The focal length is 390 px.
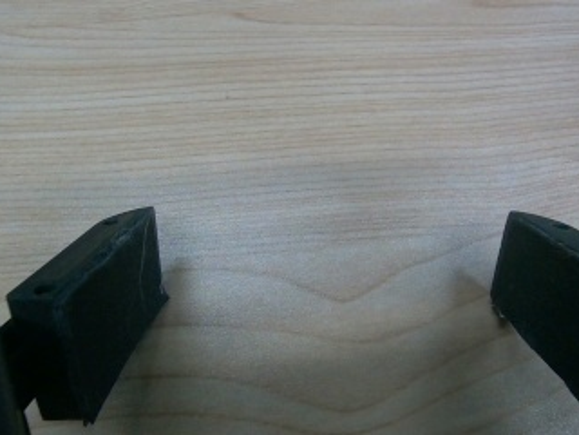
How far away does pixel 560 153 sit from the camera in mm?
119

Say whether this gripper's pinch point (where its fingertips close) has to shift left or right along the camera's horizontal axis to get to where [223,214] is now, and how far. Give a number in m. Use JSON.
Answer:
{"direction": "left", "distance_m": 0.029}

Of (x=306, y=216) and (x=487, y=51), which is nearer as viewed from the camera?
(x=306, y=216)

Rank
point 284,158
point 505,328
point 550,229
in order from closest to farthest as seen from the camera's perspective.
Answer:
point 550,229
point 505,328
point 284,158

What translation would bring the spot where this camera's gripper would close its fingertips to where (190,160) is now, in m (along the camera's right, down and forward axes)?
(-0.040, -0.025, 0.006)

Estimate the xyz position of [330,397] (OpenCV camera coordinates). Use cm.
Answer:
(0.9, 4.2, 9.1)

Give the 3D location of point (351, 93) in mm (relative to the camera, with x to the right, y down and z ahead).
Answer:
(21, -41, 130)

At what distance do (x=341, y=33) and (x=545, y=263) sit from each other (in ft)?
0.350

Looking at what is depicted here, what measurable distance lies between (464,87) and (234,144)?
0.079 metres

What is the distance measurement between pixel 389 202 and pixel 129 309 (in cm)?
7.4

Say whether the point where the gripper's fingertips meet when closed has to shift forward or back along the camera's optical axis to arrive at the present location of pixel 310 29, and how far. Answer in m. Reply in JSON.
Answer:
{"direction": "forward", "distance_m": 0.029}

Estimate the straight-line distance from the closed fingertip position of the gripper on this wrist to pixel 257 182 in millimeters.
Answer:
27

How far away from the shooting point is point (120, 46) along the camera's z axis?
0.140m

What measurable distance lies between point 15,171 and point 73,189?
0.020m

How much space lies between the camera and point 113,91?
131 mm

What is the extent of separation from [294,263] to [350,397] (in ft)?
0.115

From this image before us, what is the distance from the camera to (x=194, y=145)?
0.121m

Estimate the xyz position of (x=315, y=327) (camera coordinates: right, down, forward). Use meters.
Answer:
(0.007, 0.027, 0.098)

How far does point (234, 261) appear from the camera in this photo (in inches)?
4.15

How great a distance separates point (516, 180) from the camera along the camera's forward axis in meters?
0.115

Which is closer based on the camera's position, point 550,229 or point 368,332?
point 550,229

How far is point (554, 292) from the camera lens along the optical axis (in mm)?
69

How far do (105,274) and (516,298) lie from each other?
7.9 cm

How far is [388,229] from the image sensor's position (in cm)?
10.9

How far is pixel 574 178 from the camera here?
115 millimetres

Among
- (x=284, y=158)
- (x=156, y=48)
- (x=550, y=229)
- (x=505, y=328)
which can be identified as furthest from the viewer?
(x=156, y=48)
